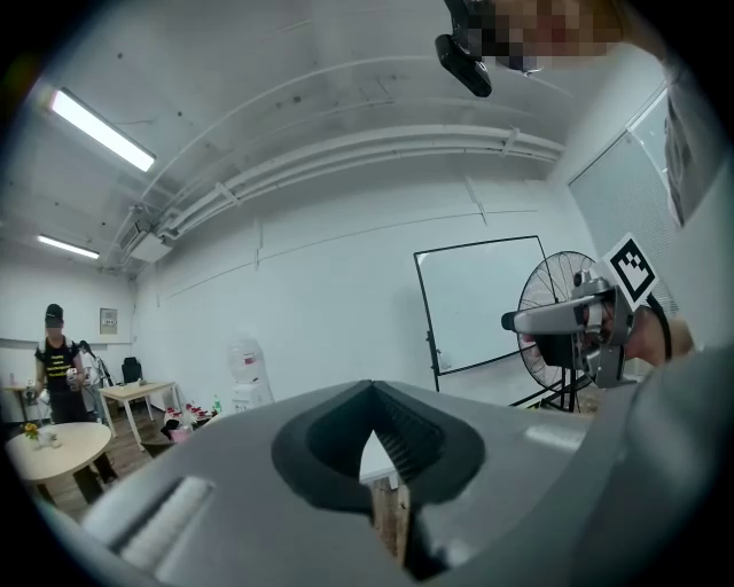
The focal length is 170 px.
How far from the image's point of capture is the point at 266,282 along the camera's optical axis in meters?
1.64

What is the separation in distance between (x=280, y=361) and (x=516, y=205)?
3.02 metres

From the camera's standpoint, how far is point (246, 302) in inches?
64.56

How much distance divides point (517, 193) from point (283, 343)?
307.9 centimetres

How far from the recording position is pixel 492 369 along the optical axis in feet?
4.21

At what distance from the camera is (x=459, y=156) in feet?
5.38

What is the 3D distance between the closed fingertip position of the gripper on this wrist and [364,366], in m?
1.44

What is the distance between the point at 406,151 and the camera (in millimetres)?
1301

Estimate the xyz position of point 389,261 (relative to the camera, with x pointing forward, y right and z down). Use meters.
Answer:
(1.537, 0.183, -0.294)

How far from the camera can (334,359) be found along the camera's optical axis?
1.47 metres

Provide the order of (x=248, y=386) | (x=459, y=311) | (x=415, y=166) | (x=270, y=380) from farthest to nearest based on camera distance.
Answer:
1. (x=415, y=166)
2. (x=270, y=380)
3. (x=248, y=386)
4. (x=459, y=311)

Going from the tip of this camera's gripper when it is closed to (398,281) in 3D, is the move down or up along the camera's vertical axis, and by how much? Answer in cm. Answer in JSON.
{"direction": "up", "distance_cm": 16.8}

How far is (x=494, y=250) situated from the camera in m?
1.15

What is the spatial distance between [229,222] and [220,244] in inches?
12.50

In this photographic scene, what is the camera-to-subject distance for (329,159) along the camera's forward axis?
4.192 feet

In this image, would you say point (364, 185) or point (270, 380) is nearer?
point (270, 380)

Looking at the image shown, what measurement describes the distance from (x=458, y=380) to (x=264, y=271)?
7.079 ft

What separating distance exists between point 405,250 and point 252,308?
5.426ft

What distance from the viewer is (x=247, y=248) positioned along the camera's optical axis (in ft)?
5.71

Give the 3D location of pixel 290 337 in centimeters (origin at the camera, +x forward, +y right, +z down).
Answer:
(153.2, -74.3, 41.1)

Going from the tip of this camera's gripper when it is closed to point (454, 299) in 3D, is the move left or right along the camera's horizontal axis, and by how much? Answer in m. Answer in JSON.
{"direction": "right", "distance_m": 0.589}

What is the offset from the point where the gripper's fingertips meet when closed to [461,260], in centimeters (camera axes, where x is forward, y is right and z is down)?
(105.4, 66.7, -30.0)

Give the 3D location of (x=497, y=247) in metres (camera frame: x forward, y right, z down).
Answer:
(1.148, 1.000, -0.372)

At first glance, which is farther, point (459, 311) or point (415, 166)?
point (415, 166)

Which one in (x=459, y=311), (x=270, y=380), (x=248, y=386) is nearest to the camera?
(x=459, y=311)

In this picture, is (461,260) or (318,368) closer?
(461,260)

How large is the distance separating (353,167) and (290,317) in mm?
1797
